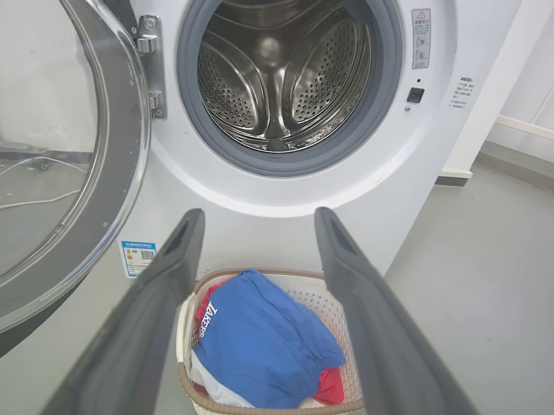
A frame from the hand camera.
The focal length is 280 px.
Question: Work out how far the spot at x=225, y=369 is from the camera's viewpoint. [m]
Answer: 0.446 metres.

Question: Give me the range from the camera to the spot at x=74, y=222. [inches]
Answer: 12.0 inches.

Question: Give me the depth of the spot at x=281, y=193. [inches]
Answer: 21.5 inches.

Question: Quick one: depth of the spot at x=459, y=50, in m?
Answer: 0.406 metres.

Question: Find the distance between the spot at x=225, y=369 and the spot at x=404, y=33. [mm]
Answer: 576 millimetres.

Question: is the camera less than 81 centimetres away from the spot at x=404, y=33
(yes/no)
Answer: Yes.

